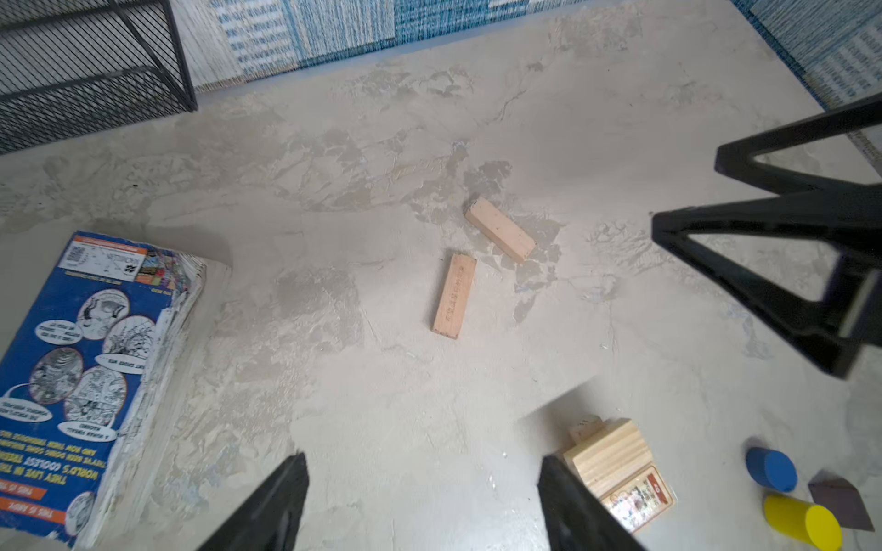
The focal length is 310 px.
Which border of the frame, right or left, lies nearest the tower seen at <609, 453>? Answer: right
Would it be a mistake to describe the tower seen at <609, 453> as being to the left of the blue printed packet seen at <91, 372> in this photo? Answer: yes
